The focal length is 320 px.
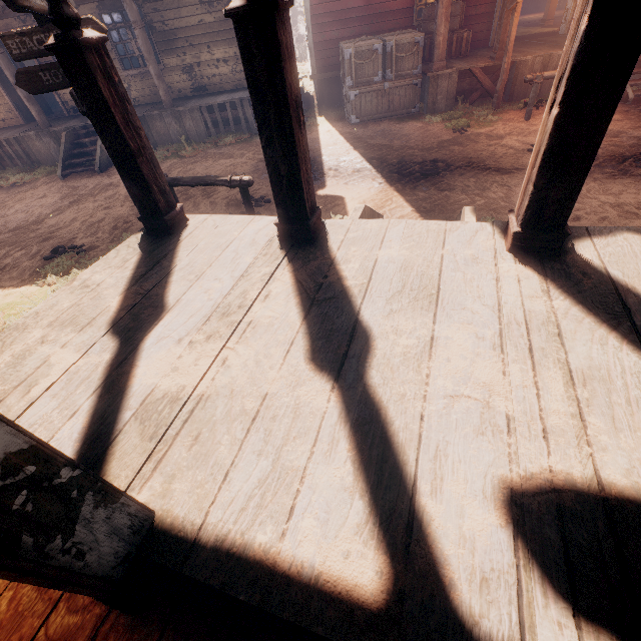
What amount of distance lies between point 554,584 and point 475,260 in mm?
1992

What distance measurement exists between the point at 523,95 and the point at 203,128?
9451 millimetres

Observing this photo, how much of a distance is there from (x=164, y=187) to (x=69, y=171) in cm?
857

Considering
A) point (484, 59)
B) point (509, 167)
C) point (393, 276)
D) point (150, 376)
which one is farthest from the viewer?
point (484, 59)

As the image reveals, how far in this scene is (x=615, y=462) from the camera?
138cm

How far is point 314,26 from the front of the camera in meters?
10.0

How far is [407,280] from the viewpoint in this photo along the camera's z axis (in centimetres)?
243

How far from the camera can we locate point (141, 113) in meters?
9.67

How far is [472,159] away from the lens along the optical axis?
6523 mm

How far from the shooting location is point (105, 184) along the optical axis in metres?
8.48

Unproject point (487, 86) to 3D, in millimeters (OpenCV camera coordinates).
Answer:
(4638, -6504, 8914)

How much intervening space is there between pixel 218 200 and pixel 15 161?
9274mm

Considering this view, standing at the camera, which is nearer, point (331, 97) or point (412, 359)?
point (412, 359)

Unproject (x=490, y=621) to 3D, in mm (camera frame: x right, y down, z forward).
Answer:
(570, 1010, 1075)

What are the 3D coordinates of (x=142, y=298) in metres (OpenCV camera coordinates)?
(-1.50, -0.18, 2.71)

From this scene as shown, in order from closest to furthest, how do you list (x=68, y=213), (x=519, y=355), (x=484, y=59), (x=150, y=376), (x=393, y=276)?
(x=519, y=355)
(x=150, y=376)
(x=393, y=276)
(x=68, y=213)
(x=484, y=59)

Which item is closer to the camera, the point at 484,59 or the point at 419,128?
the point at 419,128

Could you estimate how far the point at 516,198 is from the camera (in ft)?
16.8

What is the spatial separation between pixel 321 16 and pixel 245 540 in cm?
1338

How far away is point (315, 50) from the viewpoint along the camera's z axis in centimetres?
1042

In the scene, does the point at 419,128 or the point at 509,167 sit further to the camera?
the point at 419,128

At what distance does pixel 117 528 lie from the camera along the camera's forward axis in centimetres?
127

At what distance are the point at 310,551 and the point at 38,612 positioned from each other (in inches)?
43.5
